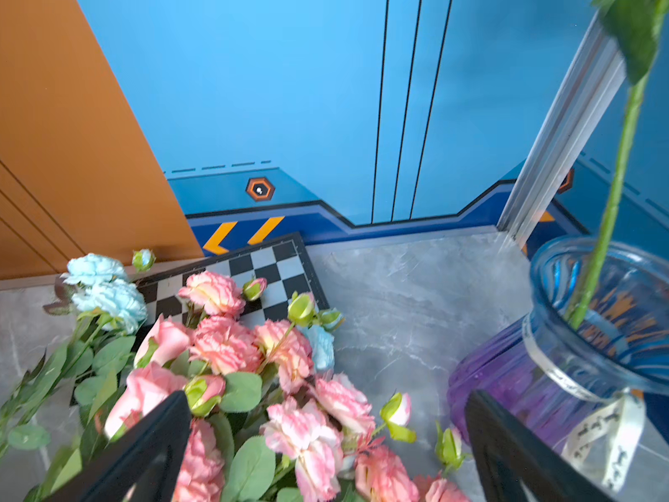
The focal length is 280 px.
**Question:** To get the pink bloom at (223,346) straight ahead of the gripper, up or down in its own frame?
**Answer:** To aim directly at the pink bloom at (223,346), the end effector must shift, in its own frame, down.

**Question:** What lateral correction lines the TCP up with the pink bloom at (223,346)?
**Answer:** For the pink bloom at (223,346): 94 millimetres to the left.

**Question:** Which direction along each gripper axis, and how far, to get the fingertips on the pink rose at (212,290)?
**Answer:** In the end effector's own frame, reaching the pink rose at (212,290) takes a move of 139 millimetres to the left, 107 millimetres down and 214 millimetres forward.

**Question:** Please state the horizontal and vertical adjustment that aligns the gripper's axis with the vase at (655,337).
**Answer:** To center the vase at (655,337) on the tool axis, the gripper moves 209 millimetres to the right and 42 millimetres down.

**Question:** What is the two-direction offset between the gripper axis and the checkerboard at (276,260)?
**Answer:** In the gripper frame, pointing the fingers straight at the checkerboard at (276,260) calls for a shift of 85 millimetres to the left and 133 millimetres down.

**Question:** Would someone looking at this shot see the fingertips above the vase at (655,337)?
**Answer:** No.

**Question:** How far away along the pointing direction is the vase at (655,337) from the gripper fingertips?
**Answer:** 75 millimetres in the pointing direction.

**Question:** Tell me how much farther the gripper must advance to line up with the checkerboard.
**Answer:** Something like 327 millimetres.

